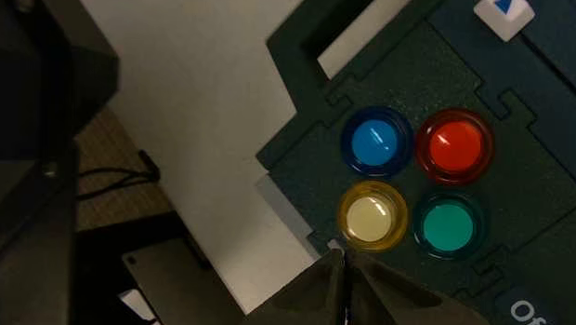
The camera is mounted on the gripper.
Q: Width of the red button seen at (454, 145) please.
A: 32 mm
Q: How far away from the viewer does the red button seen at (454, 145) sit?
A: 163 mm
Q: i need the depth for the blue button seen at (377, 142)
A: 173 mm
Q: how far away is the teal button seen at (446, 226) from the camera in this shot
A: 166 mm
